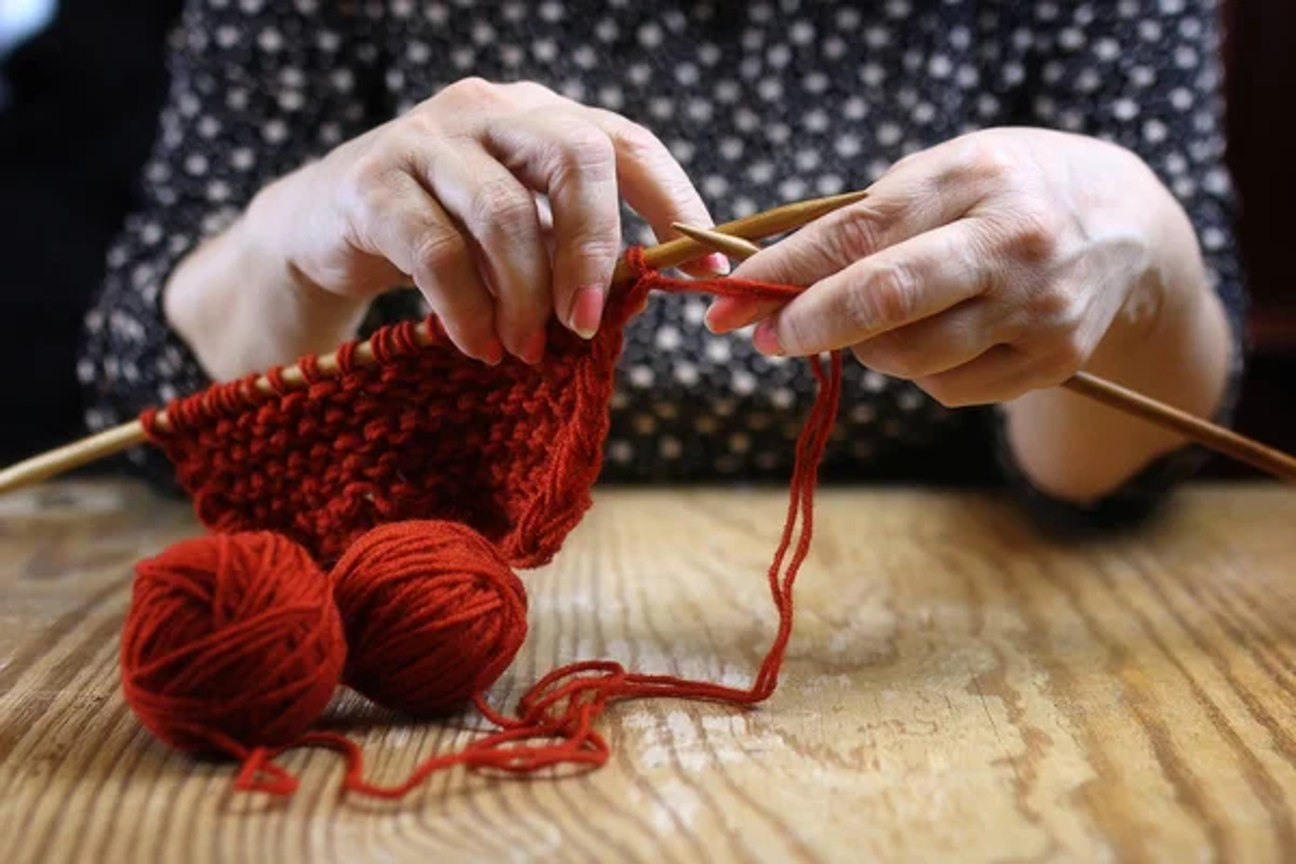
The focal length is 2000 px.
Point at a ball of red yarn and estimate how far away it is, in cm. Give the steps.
Position in the image: (232, 642)
Opposite edges: (145, 724), (314, 562)
Size in the image = √((314 − 145)² + (724 − 562)²) = 234 px
Real size ≈ 6.3 cm
Distance from the camera = focal length × real size / size in the image = 2000 × 6.3 / 234 = 53.8 cm
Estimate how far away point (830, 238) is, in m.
0.591
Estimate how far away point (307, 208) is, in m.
0.645
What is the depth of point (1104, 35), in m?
0.796
